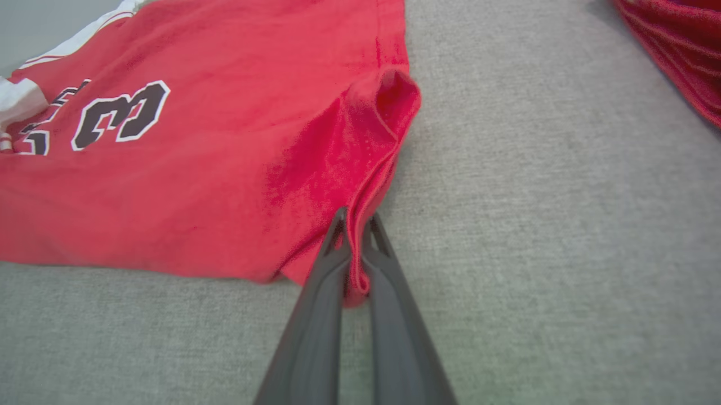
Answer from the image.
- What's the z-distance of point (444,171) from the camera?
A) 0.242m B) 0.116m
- B)
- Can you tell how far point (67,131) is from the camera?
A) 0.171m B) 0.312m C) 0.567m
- A)
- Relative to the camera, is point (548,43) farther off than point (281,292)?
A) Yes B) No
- A)
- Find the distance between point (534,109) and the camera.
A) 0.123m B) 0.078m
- A)
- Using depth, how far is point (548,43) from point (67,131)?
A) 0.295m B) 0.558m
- A)
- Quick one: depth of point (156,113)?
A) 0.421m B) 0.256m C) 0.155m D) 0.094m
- C)
